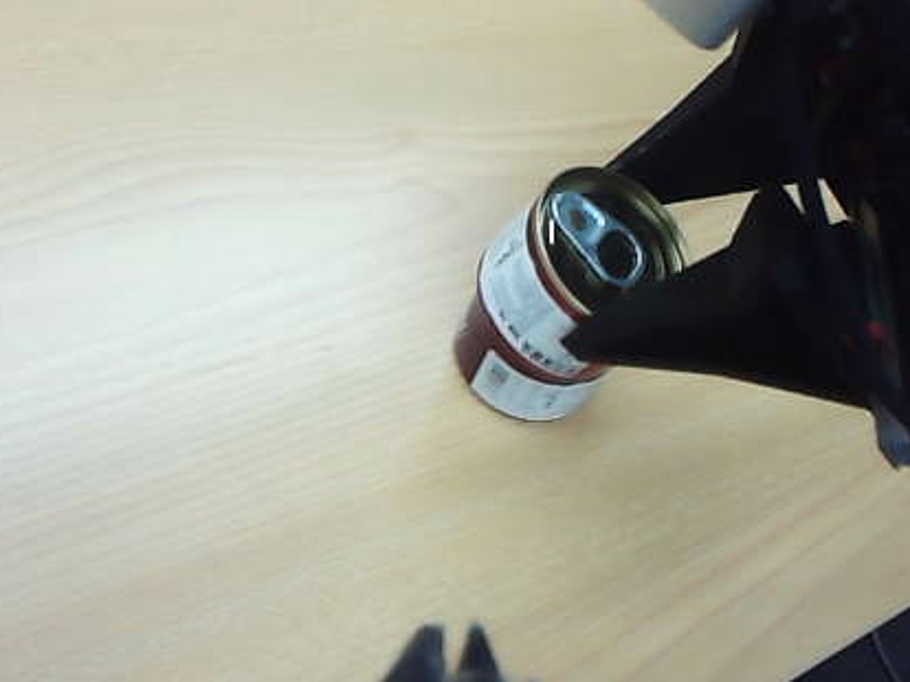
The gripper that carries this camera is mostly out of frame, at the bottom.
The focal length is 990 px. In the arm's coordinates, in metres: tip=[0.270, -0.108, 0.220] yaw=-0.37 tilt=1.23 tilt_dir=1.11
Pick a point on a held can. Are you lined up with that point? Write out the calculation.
Held can: at (596, 234)
Where the gripper would land if it went straight down: below the picture
Offset right in the picture ≈ 0.055 m
Offset up in the picture ≈ 0.171 m
Picture right, in the arm's axes = (cos(yaw), sin(yaw)) = (cos(-0.37), sin(-0.37)) = (0.932, -0.362)
Picture up, in the arm's axes = (-sin(yaw), cos(yaw)) = (0.362, 0.932)
Move = offset right × picture right + offset up × picture up = 0.055 × (0.932, -0.362) + 0.171 × (0.362, 0.932) = (0.113, 0.139) m
Target = tip + move = (0.270, -0.108) + (0.113, 0.139) = (0.383, 0.031) m
Length of the move = √(0.113² + 0.139²) = 0.179 m
Lined up (within 0.02 m)? 0.179 ≥ 0.02, so no
